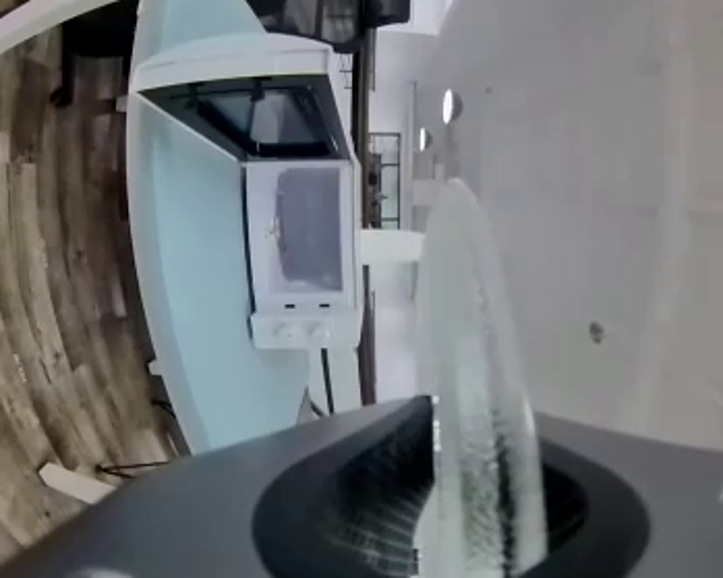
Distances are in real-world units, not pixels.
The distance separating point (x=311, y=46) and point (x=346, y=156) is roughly 32.9 cm.
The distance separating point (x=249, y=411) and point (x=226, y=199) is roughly 46.3 cm.
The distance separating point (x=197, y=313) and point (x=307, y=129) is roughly 34.8 cm.
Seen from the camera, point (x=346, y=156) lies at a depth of 59.9 cm.
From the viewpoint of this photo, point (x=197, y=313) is 51.3 cm away.
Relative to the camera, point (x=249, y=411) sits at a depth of 70.9 cm.
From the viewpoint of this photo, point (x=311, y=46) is 27.1 cm away.
